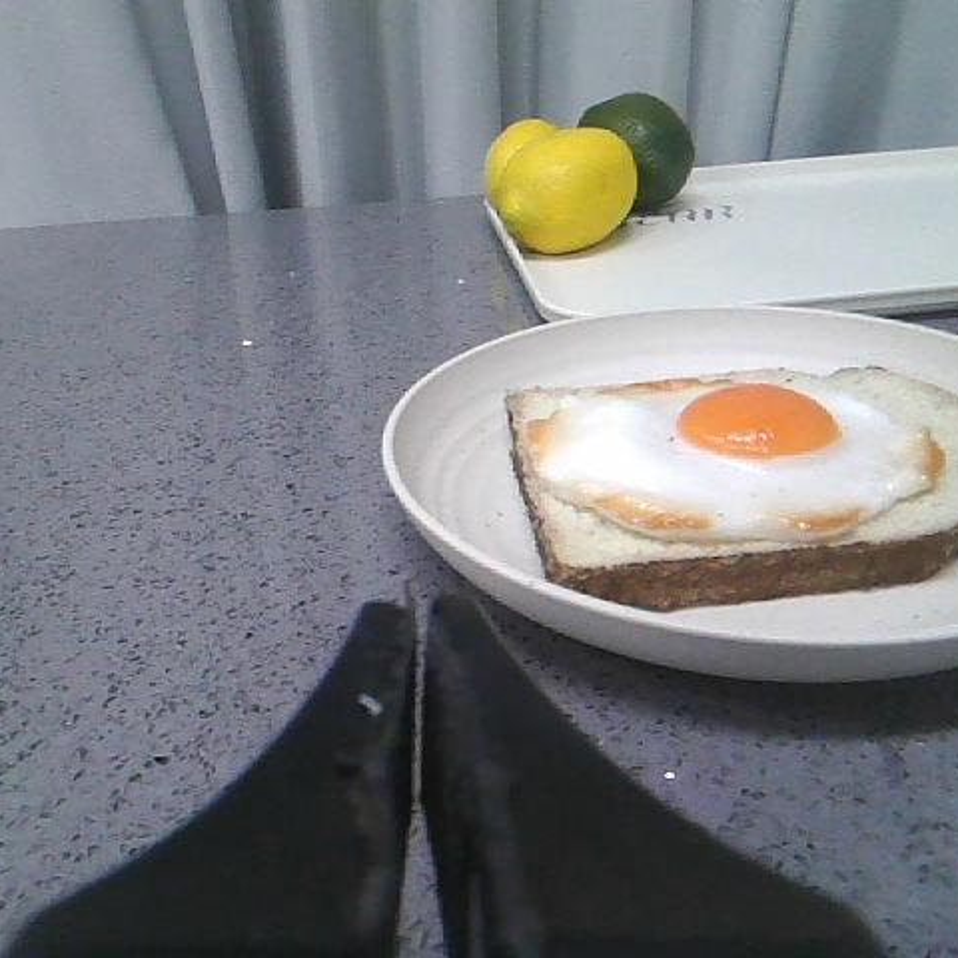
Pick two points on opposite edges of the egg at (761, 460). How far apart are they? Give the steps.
Physical size: about 10.6 cm
Edges: (536, 464), (943, 457)
Size in the image = sqrt((943 - 536)^2 + (464 - 457)^2) = 407 px
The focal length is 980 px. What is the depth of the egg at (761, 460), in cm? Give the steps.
Depth = focal length * physical size / size in the image = 980 * 10.6 / 407 = 25.5 cm
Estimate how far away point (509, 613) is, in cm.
25.0
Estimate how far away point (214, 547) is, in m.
0.289
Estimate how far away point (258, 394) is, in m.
0.391
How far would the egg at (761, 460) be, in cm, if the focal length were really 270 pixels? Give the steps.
Depth = focal length * physical size / size in the image = 270 * 10.6 / 407 = 7.0 cm
